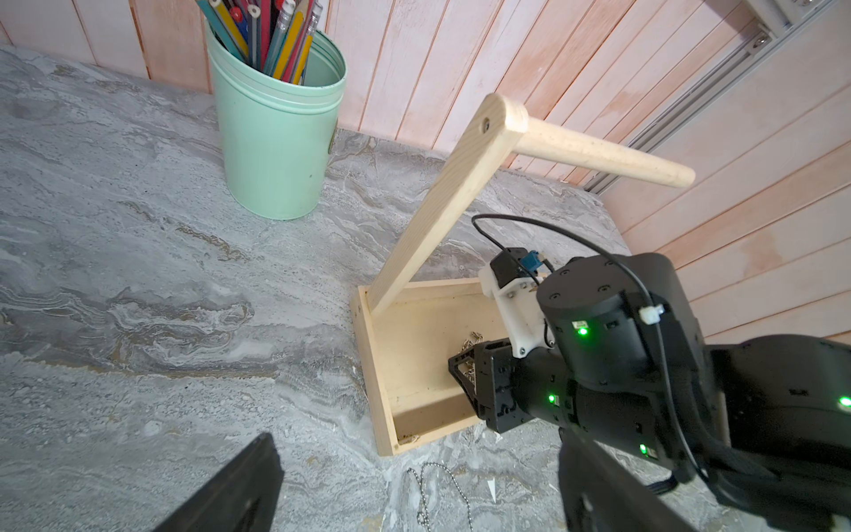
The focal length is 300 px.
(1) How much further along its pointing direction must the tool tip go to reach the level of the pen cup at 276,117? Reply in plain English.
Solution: The along-axis distance from the fingertips to the pen cup at 276,117 works out to 211 mm.
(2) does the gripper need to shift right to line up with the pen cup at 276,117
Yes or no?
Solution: no
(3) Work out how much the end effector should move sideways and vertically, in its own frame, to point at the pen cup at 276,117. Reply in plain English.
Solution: Aligning the claw with the pen cup at 276,117 in the end effector's frame takes 116 mm to the left and 84 mm up.
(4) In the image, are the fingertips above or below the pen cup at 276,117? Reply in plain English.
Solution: The fingertips appear below the pen cup at 276,117 in the image.
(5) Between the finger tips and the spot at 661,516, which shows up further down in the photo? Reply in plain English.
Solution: In the photo, the spot at 661,516 appears further down.
